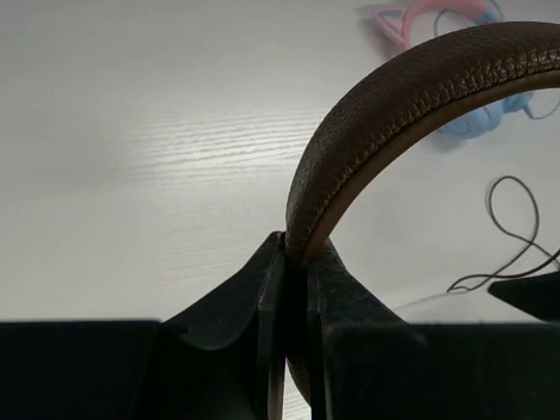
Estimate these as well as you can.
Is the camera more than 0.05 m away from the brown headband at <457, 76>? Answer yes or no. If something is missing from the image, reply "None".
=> Yes.
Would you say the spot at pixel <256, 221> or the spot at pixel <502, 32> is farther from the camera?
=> spot at pixel <256, 221>
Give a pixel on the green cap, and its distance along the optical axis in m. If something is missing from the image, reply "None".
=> None
